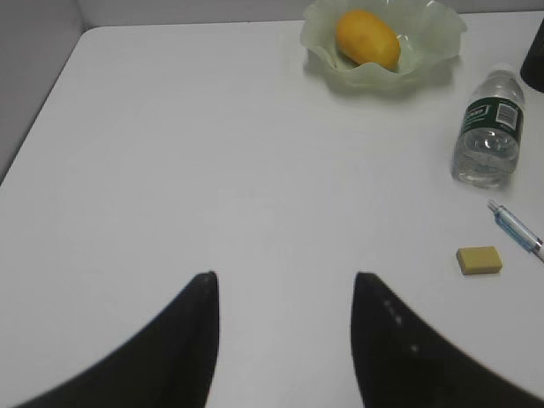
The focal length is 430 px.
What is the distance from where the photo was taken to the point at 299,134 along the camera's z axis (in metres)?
0.508

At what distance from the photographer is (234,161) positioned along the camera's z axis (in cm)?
48.5

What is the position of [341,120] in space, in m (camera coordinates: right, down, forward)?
(0.084, -0.101, 0.522)

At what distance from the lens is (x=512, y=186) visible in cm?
44.6

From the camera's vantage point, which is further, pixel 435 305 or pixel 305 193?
pixel 305 193

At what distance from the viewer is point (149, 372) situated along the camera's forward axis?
73mm

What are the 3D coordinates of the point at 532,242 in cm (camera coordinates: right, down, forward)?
(23.5, 3.4, 39.5)

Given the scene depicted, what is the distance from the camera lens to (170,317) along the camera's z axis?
0.093 m

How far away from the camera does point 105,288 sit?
0.391 meters

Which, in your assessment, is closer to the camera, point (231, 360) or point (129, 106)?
point (231, 360)

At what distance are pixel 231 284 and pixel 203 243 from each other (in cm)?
5.4

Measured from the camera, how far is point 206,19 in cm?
67.7

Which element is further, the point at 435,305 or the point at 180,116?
the point at 180,116

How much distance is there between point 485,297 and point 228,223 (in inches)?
9.38

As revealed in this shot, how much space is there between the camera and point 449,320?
1.184 feet

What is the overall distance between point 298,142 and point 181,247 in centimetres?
18.4

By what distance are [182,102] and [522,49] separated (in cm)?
47.4

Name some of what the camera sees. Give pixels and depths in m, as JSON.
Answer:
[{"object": "plate", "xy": [434, 34], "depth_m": 0.584}]
